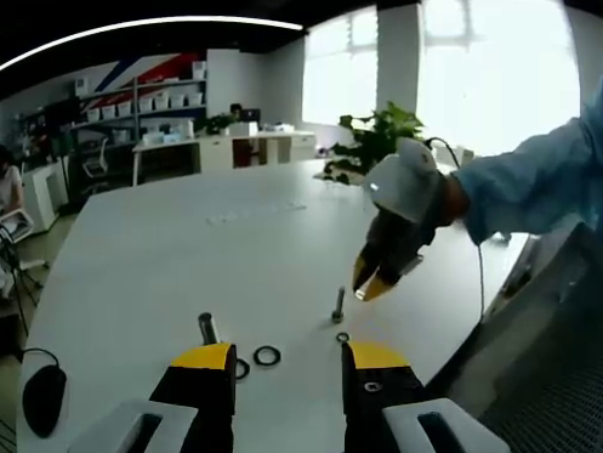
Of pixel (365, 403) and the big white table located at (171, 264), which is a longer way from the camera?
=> Between pixel (365, 403) and the big white table located at (171, 264), the one lying at greater depth is the big white table located at (171, 264).
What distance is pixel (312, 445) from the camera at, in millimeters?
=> The estimated depth of pixel (312, 445) from the camera is 189 mm.
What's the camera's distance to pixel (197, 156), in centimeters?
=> Relative to the camera, pixel (197, 156) sits at a depth of 297.4 cm.
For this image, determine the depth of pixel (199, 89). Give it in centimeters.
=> Pixel (199, 89) has a depth from the camera of 473.0 cm.
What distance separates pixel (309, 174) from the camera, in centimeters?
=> The camera is separated from pixel (309, 174) by 116.4 cm.
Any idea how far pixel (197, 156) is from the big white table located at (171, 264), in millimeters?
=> distance from pixel (197, 156) to the big white table located at (171, 264) is roughly 2885 mm
